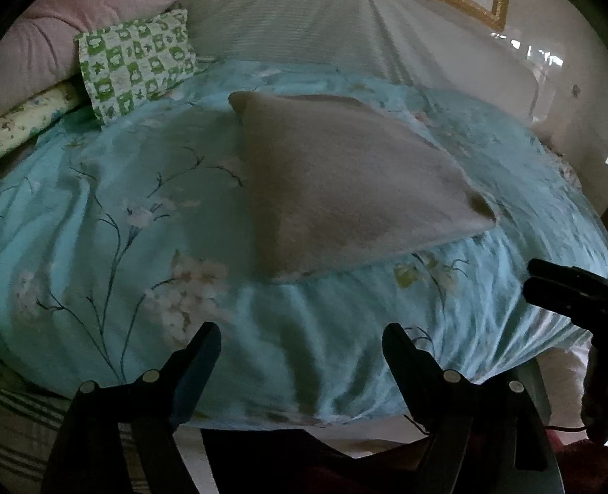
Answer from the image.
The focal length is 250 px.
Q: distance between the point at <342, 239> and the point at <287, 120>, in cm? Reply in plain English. Between the point at <342, 239> and the point at <287, 120>, the distance is 12.8 cm.
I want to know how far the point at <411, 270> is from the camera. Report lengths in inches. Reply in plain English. Measured from the camera, the point at <411, 270> is 7.6 in away.
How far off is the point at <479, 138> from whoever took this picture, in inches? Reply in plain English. From the viewpoint of this photo, the point at <479, 138> is 18.0 in away.
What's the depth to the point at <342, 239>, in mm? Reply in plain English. The distance between the lens and the point at <342, 239> is 165 mm.
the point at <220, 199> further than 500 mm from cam No.
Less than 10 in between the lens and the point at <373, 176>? Yes.
